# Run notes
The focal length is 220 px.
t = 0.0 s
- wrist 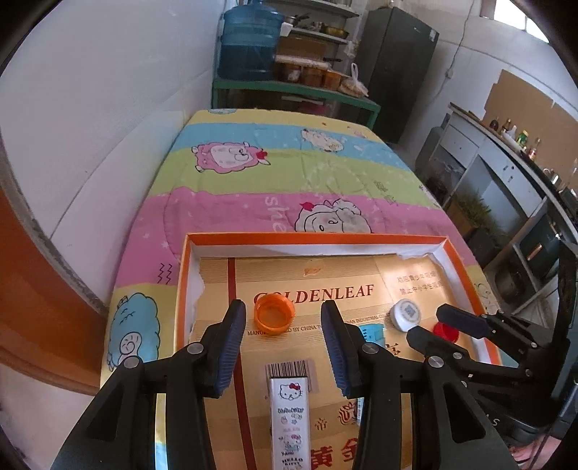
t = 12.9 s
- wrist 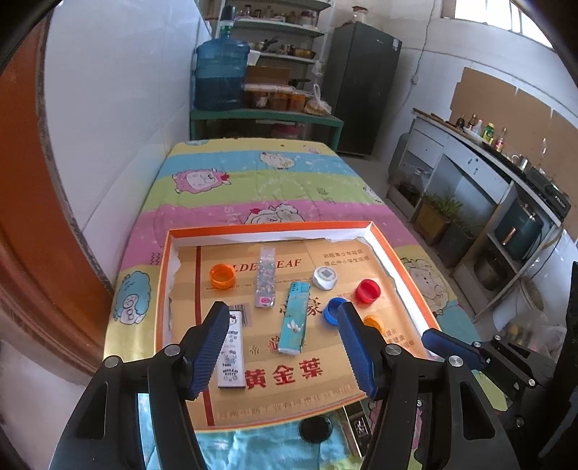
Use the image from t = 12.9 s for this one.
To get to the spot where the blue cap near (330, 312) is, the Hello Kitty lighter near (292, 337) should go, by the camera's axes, 4.2 cm to the right, 1.7 cm up and 2.7 cm forward.
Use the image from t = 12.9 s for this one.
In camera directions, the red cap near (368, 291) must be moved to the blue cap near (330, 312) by 5.6 cm to the left, 1.5 cm down and 3.3 cm back.
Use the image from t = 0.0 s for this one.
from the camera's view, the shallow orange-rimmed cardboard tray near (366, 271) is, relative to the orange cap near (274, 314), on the right.
